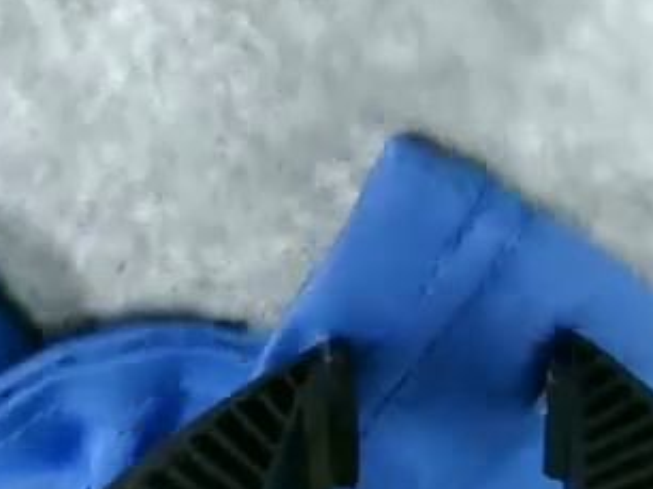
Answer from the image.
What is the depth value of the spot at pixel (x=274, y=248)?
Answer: roughly 14.8 cm
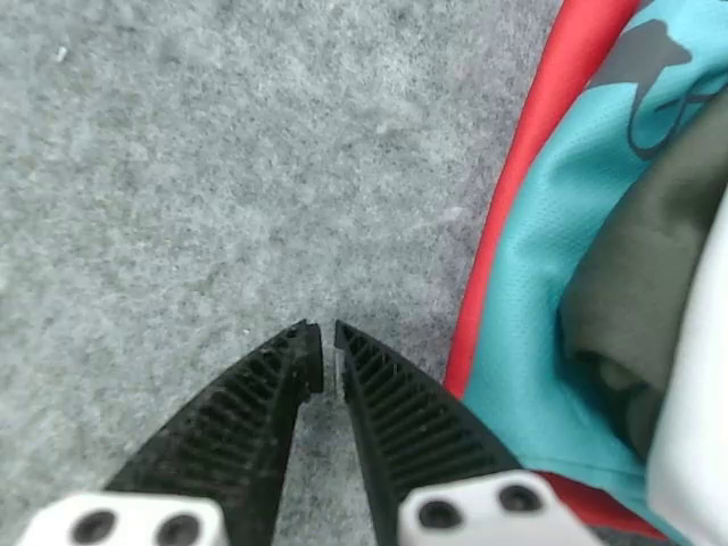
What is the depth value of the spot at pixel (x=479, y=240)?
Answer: roughly 14.2 cm
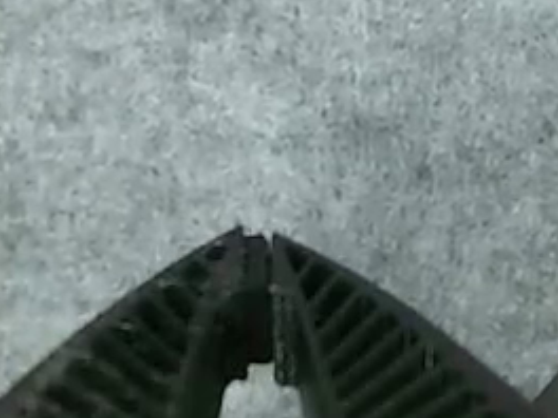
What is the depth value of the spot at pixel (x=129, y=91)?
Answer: roughly 15.7 cm
